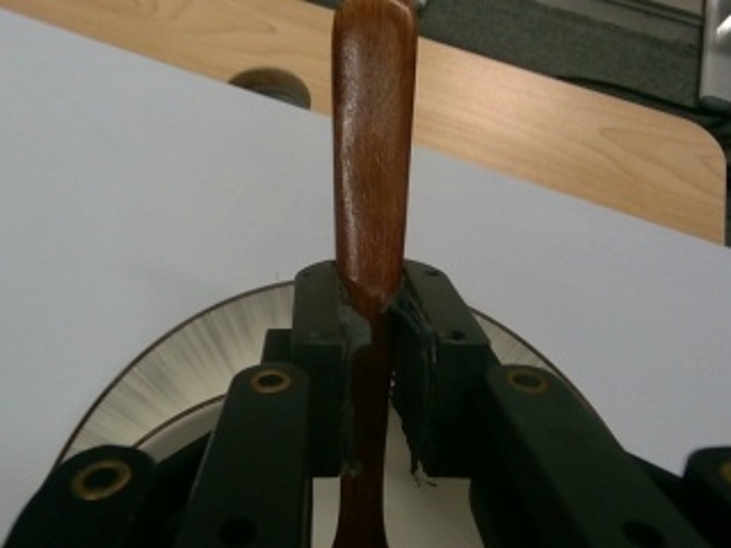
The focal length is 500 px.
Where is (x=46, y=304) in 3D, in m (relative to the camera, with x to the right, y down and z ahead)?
(-0.125, 0.012, 0.184)

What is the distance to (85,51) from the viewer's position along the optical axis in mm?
241

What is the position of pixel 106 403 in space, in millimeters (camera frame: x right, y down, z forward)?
(-79, 39, 145)

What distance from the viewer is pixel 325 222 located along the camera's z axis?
0.709ft

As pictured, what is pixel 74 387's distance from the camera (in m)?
0.173

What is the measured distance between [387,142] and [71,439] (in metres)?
0.130

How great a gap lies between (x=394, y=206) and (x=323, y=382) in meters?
0.029

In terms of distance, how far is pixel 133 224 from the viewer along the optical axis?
20.4cm

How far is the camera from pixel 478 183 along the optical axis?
0.772 feet

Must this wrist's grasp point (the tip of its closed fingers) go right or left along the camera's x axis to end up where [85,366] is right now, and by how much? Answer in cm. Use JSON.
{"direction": "left", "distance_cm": 10.4}

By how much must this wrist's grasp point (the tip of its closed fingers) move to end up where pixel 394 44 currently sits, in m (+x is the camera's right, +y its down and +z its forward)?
(0.005, -0.039, -0.043)

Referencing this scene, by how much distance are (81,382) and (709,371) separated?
245mm

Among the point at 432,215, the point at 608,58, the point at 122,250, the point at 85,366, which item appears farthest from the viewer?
the point at 608,58

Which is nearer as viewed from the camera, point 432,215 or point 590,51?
point 432,215

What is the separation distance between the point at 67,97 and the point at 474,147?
0.208 m

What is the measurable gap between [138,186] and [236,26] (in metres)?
0.135

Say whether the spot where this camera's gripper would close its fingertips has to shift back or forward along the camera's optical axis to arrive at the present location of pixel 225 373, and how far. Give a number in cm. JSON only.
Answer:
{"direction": "forward", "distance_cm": 5.2}

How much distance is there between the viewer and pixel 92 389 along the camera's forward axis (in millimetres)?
174

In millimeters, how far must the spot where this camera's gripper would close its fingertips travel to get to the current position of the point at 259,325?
65

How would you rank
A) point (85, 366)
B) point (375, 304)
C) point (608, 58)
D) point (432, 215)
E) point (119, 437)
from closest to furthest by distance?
point (375, 304) < point (119, 437) < point (85, 366) < point (432, 215) < point (608, 58)

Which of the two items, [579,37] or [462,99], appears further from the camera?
[579,37]

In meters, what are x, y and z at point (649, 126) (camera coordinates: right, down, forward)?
(0.162, -0.085, 0.298)

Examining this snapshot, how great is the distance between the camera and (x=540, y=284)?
217 millimetres

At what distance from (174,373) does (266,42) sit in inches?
8.36

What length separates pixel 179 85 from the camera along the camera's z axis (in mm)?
239

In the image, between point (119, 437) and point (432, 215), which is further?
point (432, 215)

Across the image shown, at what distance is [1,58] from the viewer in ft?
0.762
